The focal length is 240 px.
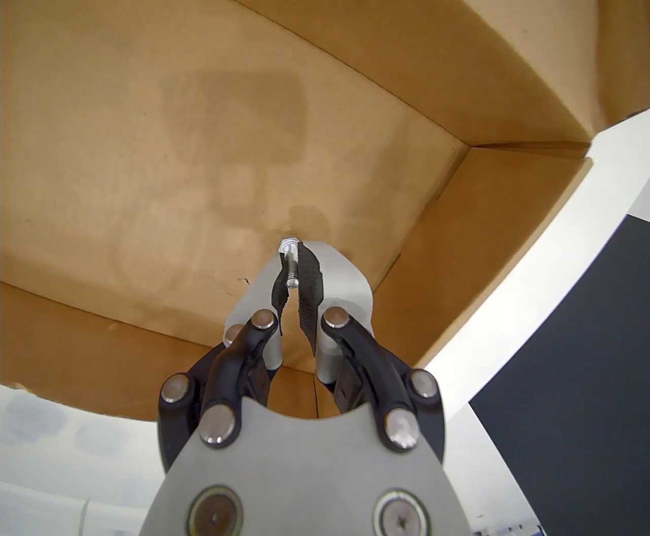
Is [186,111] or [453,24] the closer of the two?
[453,24]

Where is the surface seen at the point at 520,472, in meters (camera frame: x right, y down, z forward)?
(0.593, 0.611, 0.604)

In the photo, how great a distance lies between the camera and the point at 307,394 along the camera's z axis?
0.630 feet

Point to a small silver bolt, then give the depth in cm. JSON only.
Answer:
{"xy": [291, 262], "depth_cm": 13.3}

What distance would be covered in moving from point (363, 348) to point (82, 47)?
17.6cm

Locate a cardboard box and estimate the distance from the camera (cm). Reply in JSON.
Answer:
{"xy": [152, 152], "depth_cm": 12.5}

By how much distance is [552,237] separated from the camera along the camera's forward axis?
167 millimetres

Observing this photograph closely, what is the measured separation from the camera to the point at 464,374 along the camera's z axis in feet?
0.763

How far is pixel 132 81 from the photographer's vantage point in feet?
0.361

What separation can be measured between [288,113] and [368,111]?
0.135 feet

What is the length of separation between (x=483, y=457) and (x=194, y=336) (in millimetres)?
1063

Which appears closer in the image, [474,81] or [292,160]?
[474,81]

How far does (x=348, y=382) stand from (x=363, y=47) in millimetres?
126

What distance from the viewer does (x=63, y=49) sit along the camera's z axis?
0.101 metres

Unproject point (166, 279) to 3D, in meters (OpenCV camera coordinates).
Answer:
(-0.096, 0.015, 0.160)

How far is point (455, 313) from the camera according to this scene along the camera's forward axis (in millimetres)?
105

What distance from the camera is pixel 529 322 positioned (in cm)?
20.6

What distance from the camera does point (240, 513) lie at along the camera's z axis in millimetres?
43

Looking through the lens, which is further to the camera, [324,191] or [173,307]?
[173,307]
